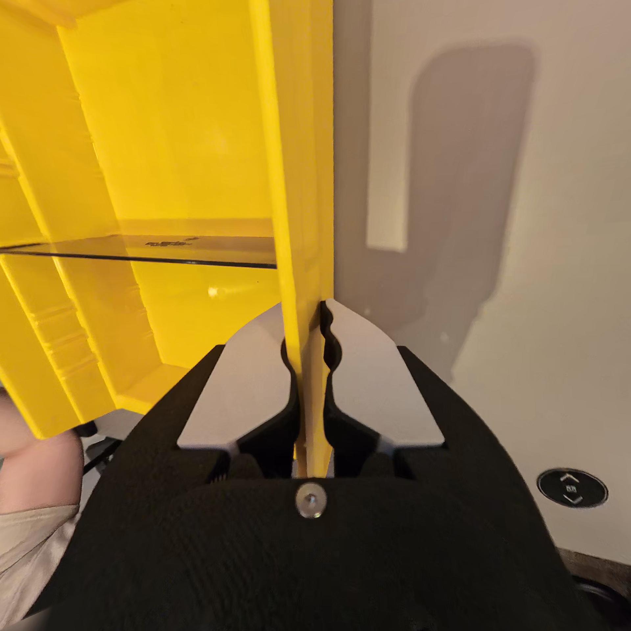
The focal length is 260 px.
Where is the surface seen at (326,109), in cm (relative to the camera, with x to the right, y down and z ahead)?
(0.4, -8.7, 11.2)

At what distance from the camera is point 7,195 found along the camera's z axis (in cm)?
15.9

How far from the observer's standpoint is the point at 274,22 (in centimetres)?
6.5

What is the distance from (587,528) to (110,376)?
373mm

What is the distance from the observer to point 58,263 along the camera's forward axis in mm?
184

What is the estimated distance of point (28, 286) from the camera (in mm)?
173

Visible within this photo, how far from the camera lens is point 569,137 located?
0.113 meters

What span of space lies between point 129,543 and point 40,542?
69.9 centimetres

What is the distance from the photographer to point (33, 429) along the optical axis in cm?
18.9

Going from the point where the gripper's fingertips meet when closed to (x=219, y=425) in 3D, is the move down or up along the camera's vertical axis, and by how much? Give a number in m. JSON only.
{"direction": "down", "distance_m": 0.035}

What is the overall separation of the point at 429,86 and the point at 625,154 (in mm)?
86

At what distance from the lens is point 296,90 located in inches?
3.18

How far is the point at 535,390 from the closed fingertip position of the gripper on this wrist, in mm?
145

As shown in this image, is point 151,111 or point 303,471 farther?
point 151,111

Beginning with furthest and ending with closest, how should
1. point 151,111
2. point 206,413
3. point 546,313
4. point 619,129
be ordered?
point 151,111
point 546,313
point 619,129
point 206,413

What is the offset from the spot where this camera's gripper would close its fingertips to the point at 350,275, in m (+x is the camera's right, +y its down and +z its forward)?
(0.025, -0.020, 0.033)

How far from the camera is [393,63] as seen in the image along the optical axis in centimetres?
12.6

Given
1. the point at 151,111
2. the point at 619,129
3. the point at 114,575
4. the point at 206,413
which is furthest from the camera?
the point at 151,111

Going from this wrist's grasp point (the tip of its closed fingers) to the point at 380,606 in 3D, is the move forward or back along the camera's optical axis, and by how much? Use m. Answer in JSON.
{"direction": "back", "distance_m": 0.106}

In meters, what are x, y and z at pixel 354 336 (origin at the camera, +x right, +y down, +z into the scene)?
(0.015, 0.008, 0.100)

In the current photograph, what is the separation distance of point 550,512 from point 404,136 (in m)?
0.266

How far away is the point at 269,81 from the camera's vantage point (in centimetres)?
6.7

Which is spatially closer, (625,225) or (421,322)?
(625,225)

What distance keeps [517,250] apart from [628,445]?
0.131 meters

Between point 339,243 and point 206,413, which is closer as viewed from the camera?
point 206,413

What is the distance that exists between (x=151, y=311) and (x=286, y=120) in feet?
0.709

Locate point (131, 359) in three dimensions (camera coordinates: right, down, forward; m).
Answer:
(-0.163, 0.039, 0.234)
